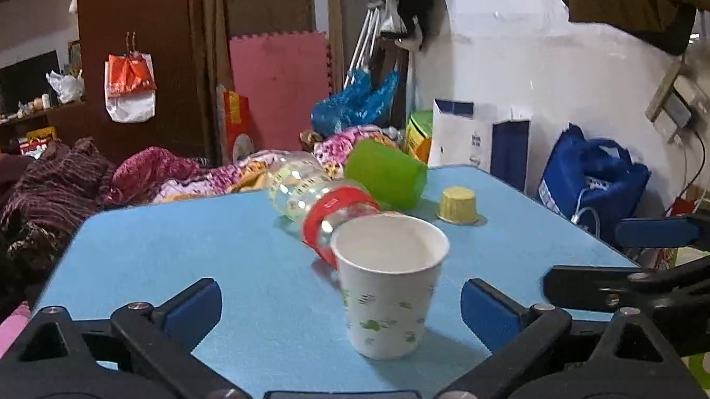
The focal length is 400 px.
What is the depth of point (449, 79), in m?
1.345
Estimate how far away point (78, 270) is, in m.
0.337
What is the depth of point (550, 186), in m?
0.732
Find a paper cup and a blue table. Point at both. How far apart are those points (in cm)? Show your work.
Paper cup: at (389, 284), depth ≈ 21.4 cm
Blue table: at (182, 241), depth ≈ 39.8 cm
Offset in the image plane ≈ 19.6 cm
Depth offset = 39.8 - 21.4 = 18.4 cm
Total distance = √(offset in the image plane² + depth offset²) = √(19.6² + 18.4²) = 26.9 cm
